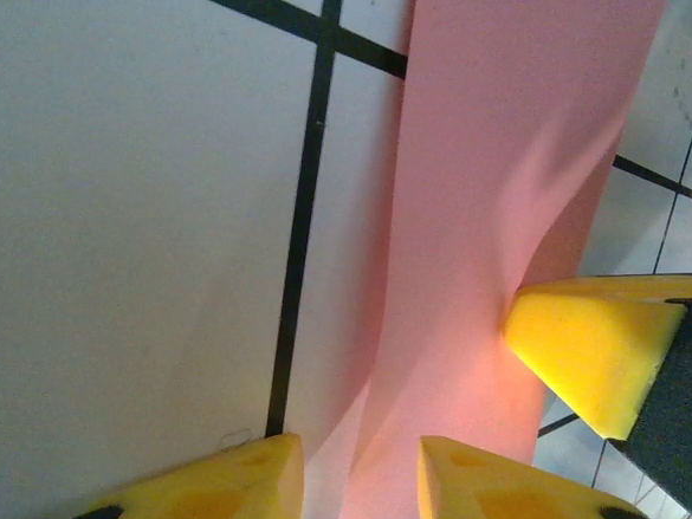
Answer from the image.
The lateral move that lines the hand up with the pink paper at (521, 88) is 1.5 inches to the right.
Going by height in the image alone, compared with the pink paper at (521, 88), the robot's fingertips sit lower.
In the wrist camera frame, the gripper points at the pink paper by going up.
